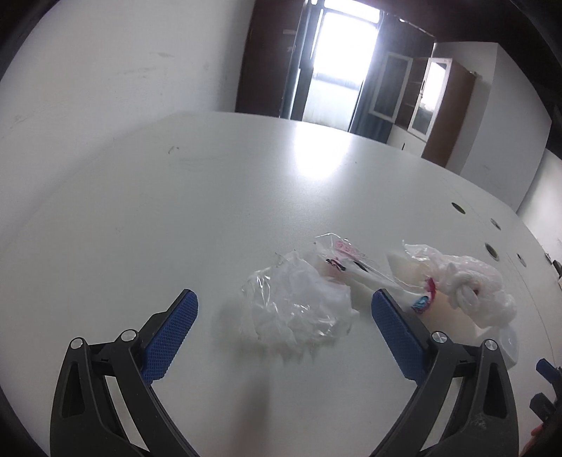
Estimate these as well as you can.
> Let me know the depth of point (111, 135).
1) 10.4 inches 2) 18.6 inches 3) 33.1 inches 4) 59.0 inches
2)
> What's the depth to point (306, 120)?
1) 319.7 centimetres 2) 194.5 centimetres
1)
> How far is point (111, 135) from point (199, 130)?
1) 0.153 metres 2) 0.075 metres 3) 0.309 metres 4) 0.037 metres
3)
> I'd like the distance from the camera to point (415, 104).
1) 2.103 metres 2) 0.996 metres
1)
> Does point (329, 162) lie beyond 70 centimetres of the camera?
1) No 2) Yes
1)
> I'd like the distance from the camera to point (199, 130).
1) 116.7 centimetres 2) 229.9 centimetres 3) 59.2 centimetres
3)
